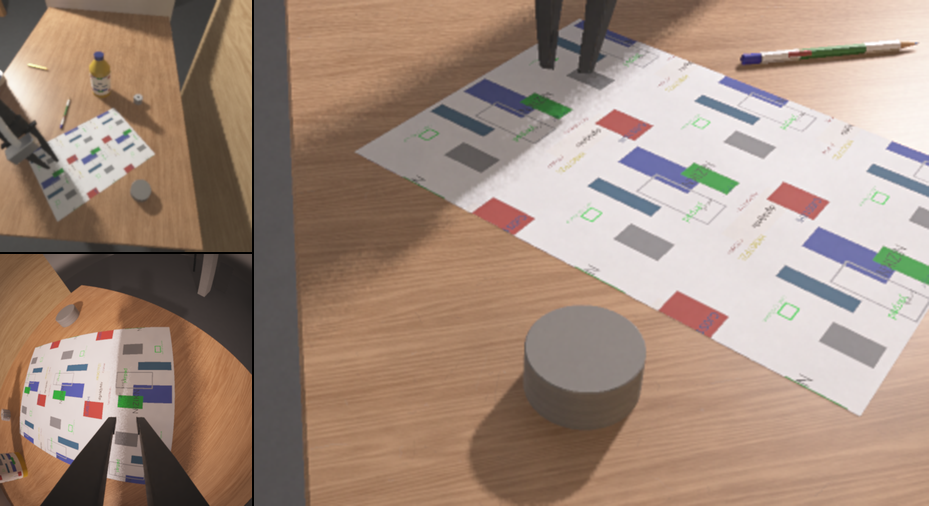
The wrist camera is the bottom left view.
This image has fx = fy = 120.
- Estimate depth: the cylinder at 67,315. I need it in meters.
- 0.18 m
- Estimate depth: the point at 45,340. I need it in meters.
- 0.21 m
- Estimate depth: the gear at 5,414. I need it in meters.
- 0.17 m
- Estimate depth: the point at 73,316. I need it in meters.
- 0.19 m
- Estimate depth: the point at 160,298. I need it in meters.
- 1.28 m
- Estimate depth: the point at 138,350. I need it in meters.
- 0.15 m
